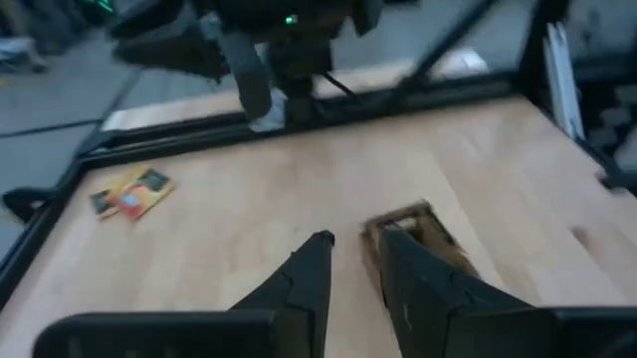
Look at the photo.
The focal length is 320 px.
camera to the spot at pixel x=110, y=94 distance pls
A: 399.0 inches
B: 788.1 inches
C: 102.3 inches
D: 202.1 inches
C
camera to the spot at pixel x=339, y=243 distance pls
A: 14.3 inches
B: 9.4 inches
A
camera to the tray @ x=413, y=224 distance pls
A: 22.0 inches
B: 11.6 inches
B
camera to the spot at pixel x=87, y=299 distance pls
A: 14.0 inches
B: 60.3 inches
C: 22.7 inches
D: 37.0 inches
A
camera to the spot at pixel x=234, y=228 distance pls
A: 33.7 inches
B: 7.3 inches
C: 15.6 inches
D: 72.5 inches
C
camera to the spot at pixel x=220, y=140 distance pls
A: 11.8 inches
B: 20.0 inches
B
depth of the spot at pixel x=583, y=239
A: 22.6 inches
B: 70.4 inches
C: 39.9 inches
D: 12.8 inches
D
